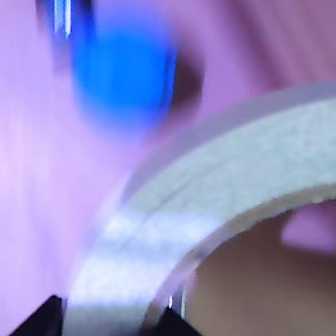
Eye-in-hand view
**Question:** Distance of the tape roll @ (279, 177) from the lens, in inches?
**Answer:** about 4.2 inches

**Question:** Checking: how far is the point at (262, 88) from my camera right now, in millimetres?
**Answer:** about 252 millimetres

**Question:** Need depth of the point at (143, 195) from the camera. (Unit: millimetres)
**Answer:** about 106 millimetres

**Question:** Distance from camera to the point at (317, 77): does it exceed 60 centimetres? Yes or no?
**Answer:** no

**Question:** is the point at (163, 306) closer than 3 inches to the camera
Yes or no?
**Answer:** no

